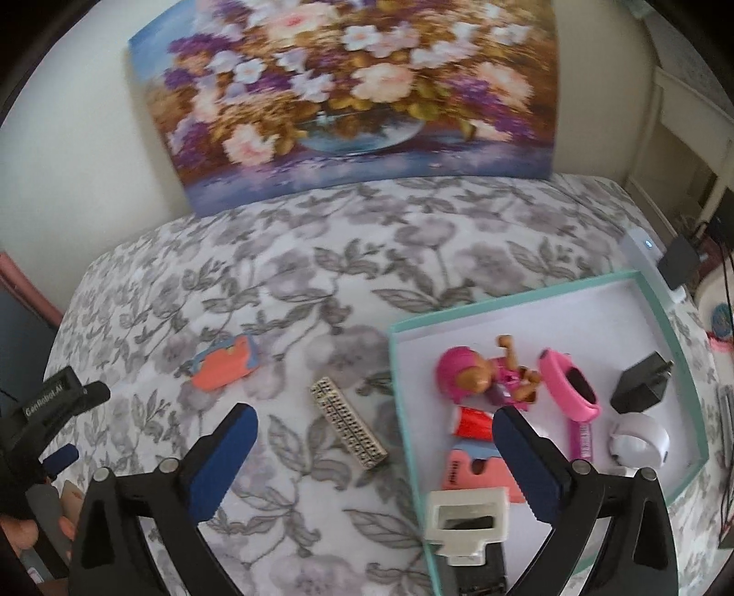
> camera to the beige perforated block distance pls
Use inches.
7.8 inches
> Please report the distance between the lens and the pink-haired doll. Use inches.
6.8 inches
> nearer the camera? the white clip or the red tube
the white clip
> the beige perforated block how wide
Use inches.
0.8 inches
